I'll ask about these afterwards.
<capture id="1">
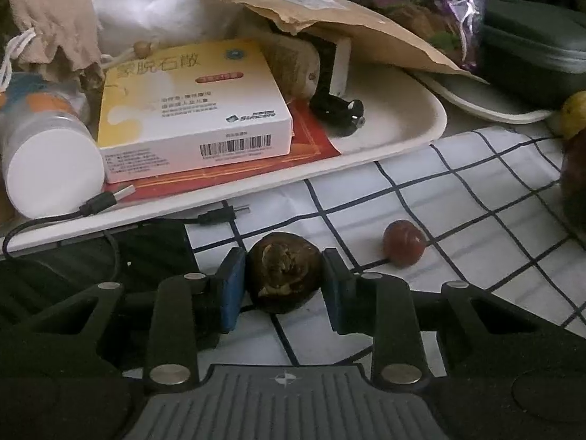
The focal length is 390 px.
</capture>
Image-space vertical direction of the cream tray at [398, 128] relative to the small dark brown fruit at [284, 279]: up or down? up
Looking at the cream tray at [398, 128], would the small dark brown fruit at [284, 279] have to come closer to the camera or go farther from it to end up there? farther
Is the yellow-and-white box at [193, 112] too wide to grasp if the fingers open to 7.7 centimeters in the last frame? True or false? true
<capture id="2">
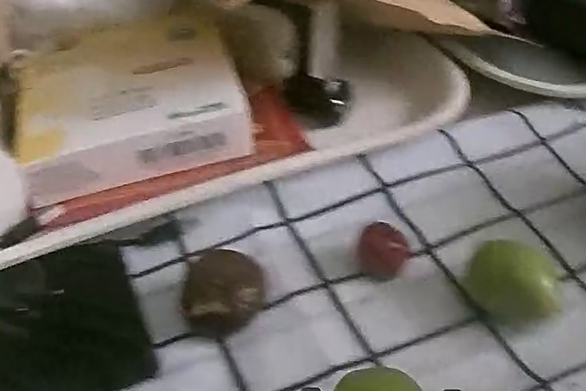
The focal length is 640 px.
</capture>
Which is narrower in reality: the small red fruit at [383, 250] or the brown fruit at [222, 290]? small red fruit
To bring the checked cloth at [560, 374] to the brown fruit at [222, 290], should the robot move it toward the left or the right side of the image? left
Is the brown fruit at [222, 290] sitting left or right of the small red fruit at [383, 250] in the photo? left
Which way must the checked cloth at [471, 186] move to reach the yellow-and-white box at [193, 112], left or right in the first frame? left
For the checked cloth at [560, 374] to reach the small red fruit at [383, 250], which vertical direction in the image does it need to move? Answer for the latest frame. up
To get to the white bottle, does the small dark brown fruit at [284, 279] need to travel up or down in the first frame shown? up
